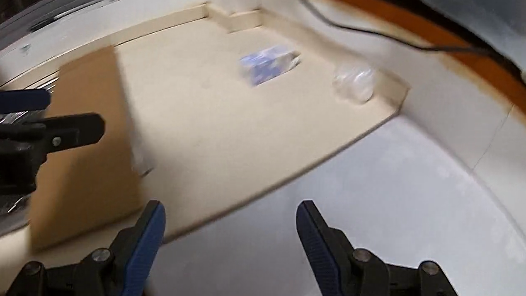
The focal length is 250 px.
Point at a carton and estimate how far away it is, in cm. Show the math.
Position in the image: (268, 64)
Edges: (265, 49), (276, 77)
Apparent size = √((276 − 265)² + (77 − 49)²) = 30 px
Actual size ≈ 4.9 cm
Depth = focal length × actual size / apparent size = 250 × 4.9 / 30 = 40.8 cm
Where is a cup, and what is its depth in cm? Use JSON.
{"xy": [354, 83], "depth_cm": 32.8}
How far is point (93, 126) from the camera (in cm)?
13.3
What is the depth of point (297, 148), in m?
0.293
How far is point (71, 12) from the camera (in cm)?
55.3
